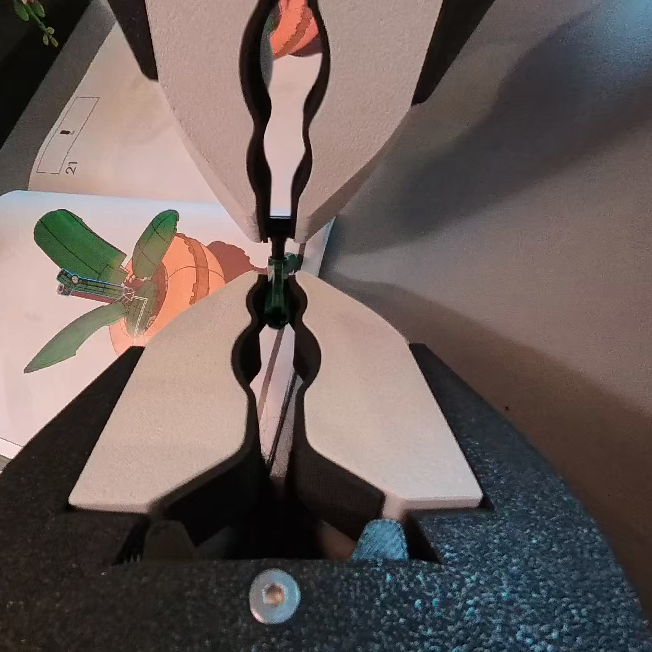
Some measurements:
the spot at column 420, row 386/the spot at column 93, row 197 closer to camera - The spot at column 420, row 386
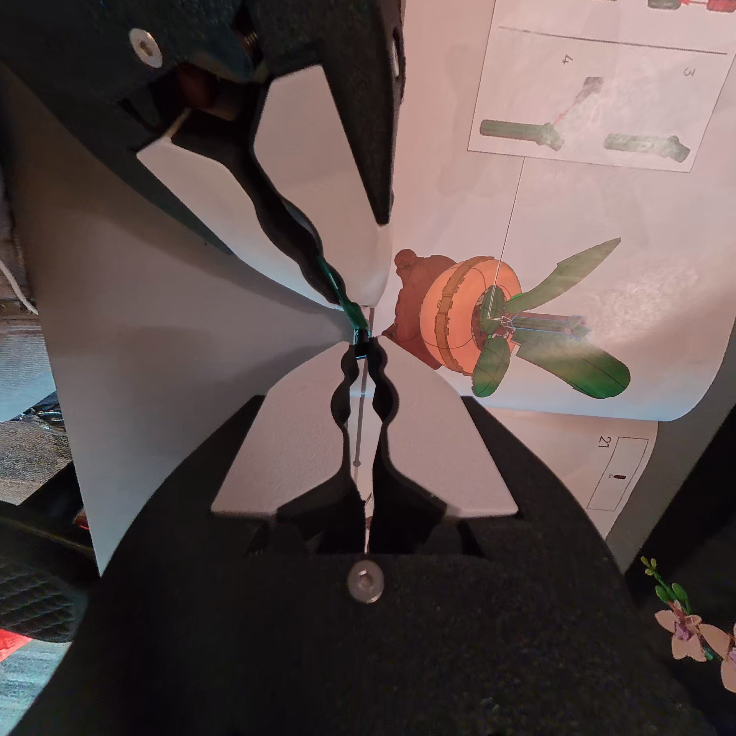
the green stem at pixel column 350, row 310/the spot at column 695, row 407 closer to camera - The green stem at pixel column 350, row 310
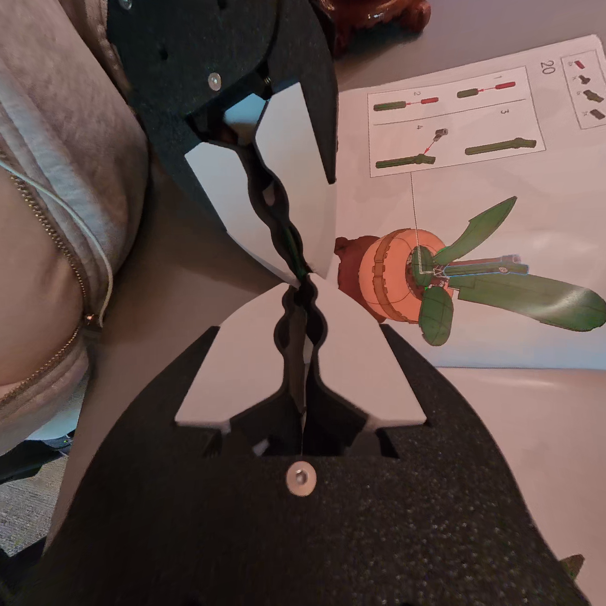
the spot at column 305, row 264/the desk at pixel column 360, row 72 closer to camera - The spot at column 305, row 264
